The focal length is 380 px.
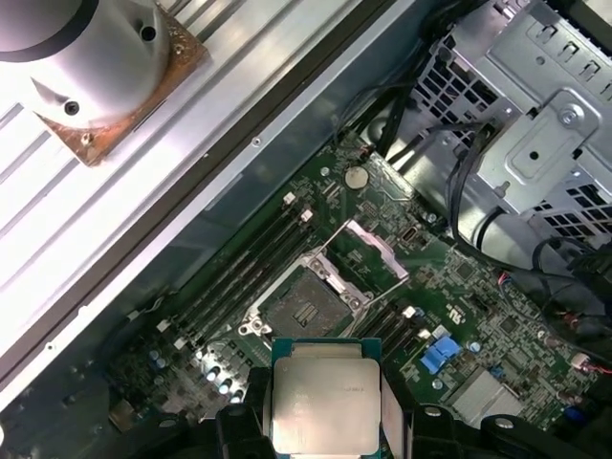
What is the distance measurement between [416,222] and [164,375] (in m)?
0.25

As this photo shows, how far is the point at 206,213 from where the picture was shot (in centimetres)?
22.6

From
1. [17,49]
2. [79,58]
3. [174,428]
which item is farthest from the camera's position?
[79,58]

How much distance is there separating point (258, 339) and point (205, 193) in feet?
0.58

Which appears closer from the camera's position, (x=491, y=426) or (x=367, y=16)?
(x=491, y=426)

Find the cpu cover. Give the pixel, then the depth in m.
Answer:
[384,252], 0.273 m

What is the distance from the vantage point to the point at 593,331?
1.032ft

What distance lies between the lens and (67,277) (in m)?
0.35

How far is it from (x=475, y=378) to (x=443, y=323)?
1.96 inches

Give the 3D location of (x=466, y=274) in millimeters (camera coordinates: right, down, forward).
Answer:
(139, 36, 324)

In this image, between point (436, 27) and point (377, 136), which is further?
point (377, 136)

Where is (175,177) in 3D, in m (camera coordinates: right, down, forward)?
(-0.120, -0.052, 0.354)

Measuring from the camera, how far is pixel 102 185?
1.161 ft

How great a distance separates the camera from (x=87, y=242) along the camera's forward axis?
35.1 cm

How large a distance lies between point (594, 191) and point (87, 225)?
413mm

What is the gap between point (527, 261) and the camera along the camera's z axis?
337 mm

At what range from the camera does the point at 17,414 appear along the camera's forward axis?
0.20 m

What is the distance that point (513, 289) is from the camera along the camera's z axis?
0.32m
